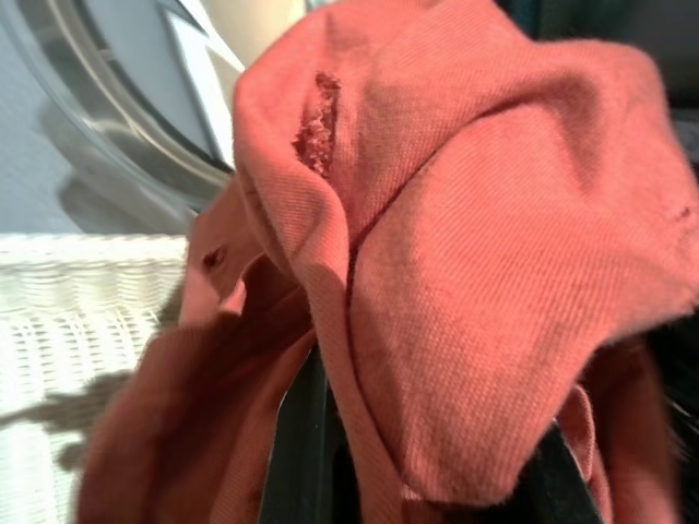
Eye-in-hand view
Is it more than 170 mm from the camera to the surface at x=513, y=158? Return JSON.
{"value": false}

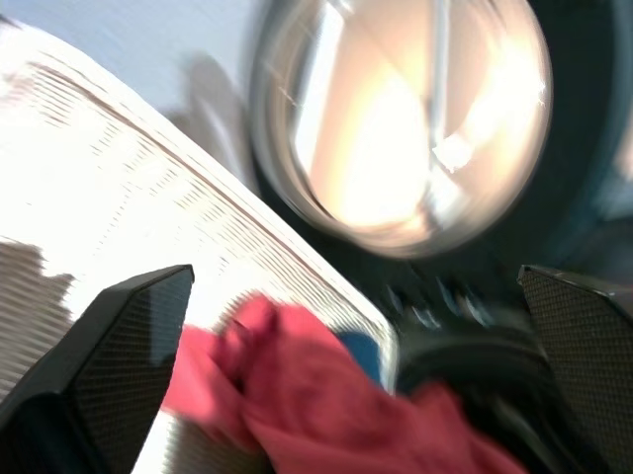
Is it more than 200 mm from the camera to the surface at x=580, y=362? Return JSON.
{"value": false}

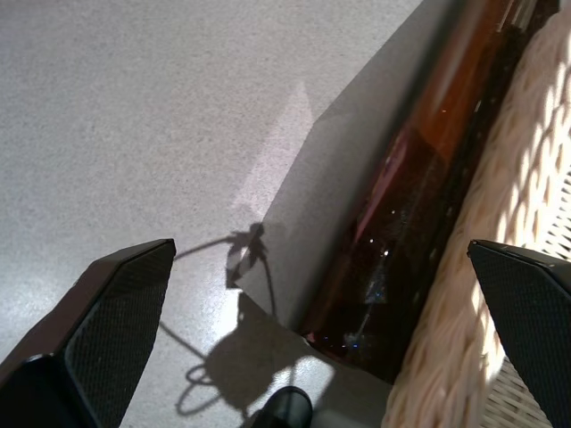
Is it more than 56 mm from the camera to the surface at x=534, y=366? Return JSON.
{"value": true}

